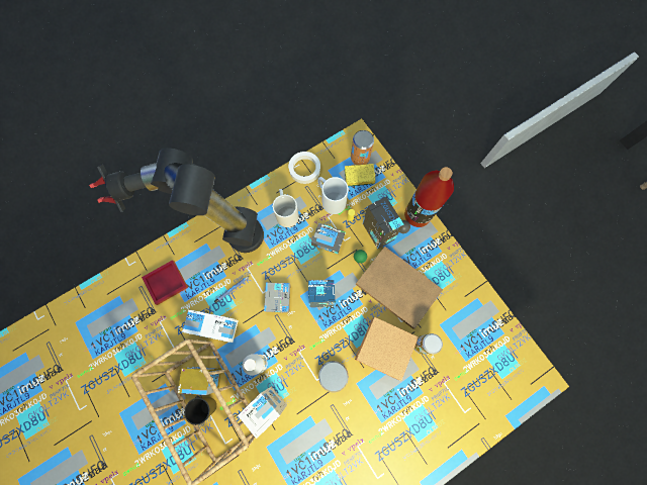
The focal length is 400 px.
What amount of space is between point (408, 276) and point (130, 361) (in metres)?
0.862

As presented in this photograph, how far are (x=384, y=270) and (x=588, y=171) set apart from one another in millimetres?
1450

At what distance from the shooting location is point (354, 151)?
1276 millimetres

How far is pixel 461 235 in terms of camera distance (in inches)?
75.68

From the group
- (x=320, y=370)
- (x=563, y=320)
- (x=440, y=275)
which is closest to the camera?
(x=320, y=370)

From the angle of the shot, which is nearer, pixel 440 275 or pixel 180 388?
pixel 180 388

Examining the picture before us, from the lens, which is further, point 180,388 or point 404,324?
point 404,324

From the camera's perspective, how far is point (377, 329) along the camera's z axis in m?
1.140

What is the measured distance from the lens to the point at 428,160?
2.029 metres

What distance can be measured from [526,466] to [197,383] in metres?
1.424

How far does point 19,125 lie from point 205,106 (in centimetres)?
95.7

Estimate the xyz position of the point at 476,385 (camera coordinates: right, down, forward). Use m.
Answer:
(0.443, 0.414, 1.165)

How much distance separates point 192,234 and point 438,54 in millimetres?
1714

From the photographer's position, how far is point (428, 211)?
3.784 feet

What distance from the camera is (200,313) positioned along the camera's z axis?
1153 mm

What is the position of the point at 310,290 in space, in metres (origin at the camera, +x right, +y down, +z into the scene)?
(-0.035, 0.132, 1.111)

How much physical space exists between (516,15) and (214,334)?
236.5 cm

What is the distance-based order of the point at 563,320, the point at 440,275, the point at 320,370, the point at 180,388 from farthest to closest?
1. the point at 563,320
2. the point at 440,275
3. the point at 320,370
4. the point at 180,388

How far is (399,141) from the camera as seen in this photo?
2.056 m

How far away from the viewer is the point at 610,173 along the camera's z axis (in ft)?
6.596

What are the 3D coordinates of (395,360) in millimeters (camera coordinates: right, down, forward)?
(201, 327, 1118)

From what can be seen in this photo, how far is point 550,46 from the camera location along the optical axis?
221.4 centimetres
